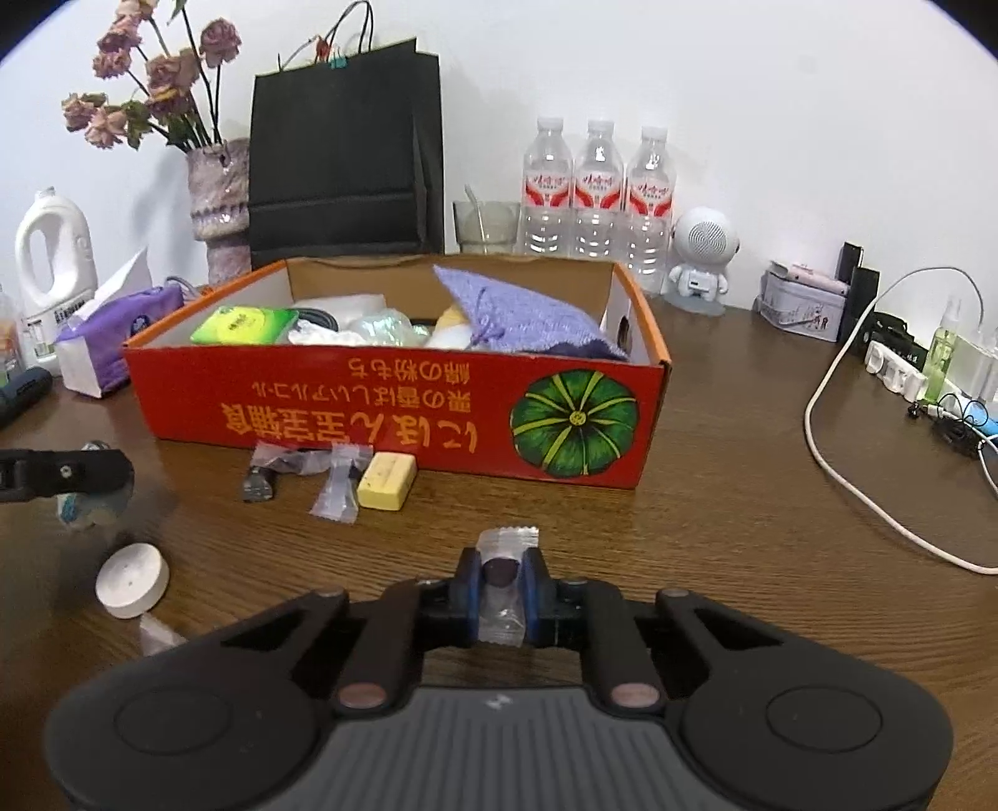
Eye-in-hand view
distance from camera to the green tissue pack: 26.8 centimeters
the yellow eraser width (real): 2.5 centimeters
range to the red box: 22.3 centimeters
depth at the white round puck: 15.5 centimeters
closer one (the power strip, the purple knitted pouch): The purple knitted pouch
